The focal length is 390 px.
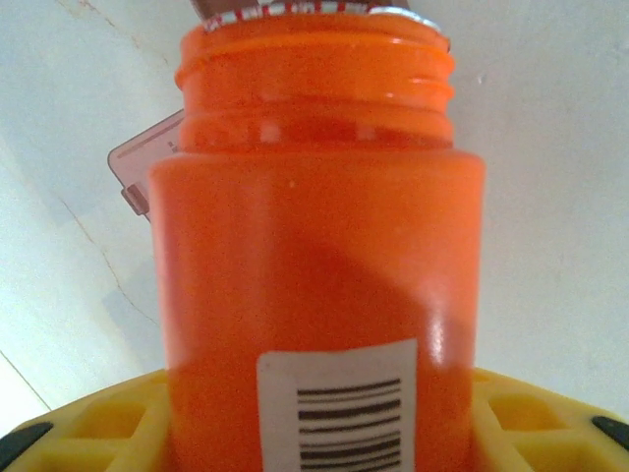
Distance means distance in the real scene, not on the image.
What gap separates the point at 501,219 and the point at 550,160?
0.02 metres

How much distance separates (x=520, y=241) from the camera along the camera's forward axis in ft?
0.35

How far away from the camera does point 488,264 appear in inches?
4.46

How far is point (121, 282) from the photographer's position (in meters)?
0.22

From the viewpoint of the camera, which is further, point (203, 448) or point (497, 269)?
point (497, 269)

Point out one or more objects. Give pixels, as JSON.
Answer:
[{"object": "containers", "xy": [147, 167]}]

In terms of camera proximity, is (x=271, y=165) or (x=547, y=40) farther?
(x=547, y=40)

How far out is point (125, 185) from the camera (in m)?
0.10

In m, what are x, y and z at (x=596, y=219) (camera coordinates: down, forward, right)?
(-0.004, 0.094, 0.069)

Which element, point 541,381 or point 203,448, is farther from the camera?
point 541,381

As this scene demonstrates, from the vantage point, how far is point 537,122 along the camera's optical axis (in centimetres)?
8.8

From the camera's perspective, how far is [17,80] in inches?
6.21

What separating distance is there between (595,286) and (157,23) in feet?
0.48

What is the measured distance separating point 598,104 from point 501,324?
70 millimetres

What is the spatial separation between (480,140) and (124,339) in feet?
0.85

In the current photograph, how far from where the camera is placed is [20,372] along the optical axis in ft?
1.49

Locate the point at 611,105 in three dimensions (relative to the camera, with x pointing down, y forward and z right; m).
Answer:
(-0.027, 0.080, 0.062)

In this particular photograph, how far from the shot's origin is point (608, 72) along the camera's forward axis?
3.04 inches
